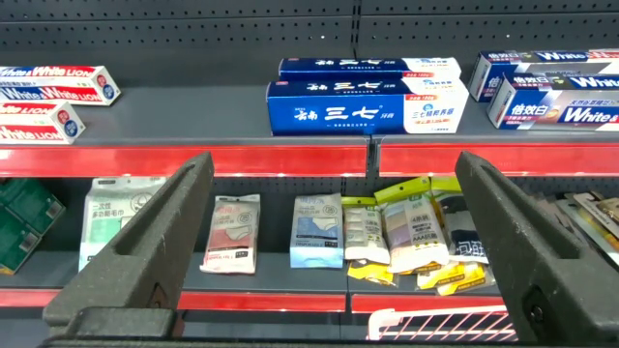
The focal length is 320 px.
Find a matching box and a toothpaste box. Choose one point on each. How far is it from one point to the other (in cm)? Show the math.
Matching box: at (540, 101), depth ≈ 37.1 cm
Toothpaste box: at (80, 85), depth ≈ 43.7 cm
Difference across the image ≈ 58.3 cm
Depth difference = 43.7 - 37.1 = 6.6 cm
Distance = sqrt(difference across the image^2 + depth difference^2) = sqrt(58.3^2 + 6.6^2) = 58.7 cm
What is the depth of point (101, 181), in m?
0.774
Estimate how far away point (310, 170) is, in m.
0.390
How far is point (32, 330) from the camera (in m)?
1.014
